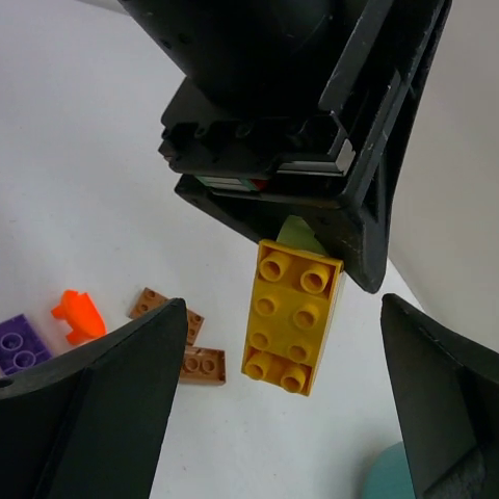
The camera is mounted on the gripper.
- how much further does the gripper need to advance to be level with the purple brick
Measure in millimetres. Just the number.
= 54
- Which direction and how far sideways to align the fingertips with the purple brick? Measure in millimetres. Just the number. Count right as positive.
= -199
